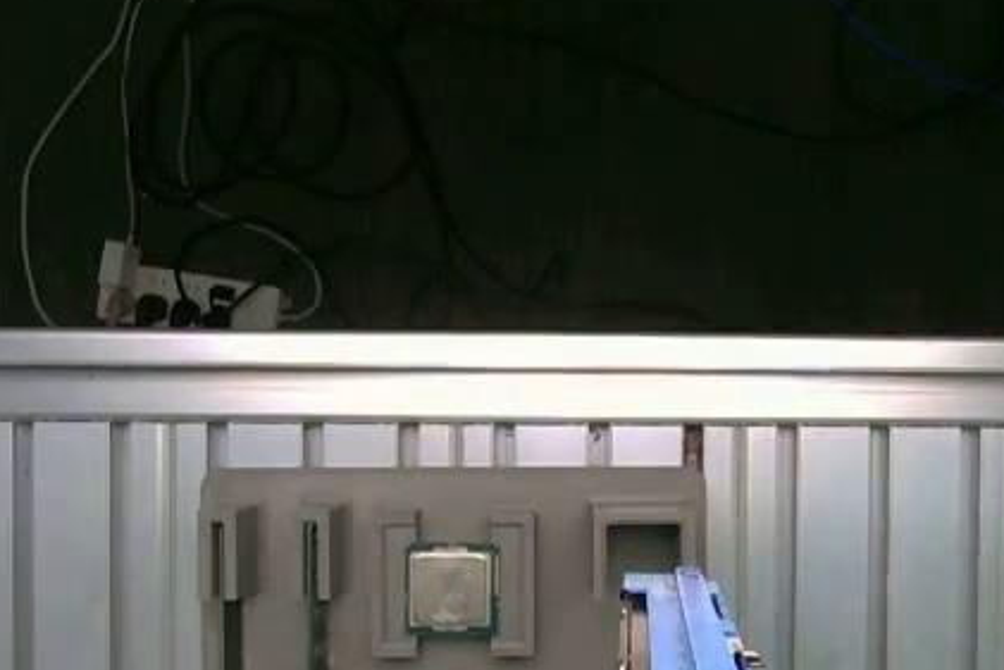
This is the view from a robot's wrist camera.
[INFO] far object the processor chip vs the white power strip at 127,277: the white power strip
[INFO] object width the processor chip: 1.3 in
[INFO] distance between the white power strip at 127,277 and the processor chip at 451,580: 40.5 in
